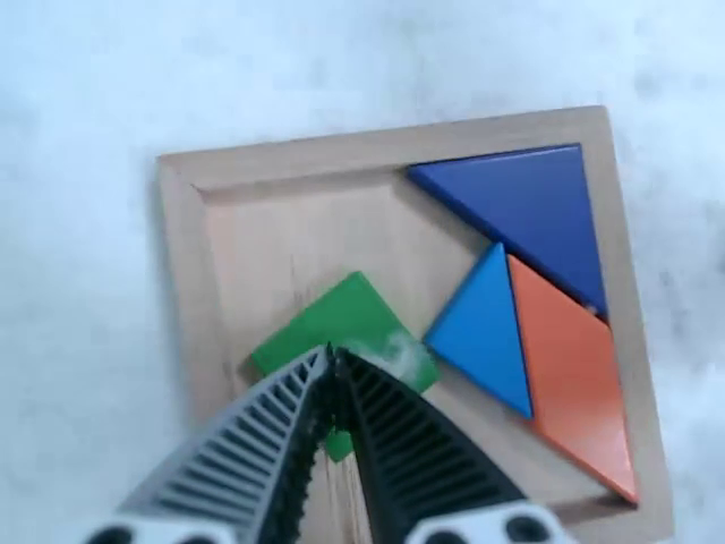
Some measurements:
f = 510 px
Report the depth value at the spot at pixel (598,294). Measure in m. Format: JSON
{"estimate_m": 0.128}
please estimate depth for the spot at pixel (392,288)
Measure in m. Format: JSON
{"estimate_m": 0.128}
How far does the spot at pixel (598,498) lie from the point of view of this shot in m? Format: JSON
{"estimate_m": 0.134}
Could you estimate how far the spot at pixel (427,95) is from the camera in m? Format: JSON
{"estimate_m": 0.131}
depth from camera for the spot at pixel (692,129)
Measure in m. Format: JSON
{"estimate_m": 0.134}
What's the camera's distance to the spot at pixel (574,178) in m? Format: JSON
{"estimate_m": 0.128}
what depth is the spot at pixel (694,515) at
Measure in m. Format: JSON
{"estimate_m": 0.138}
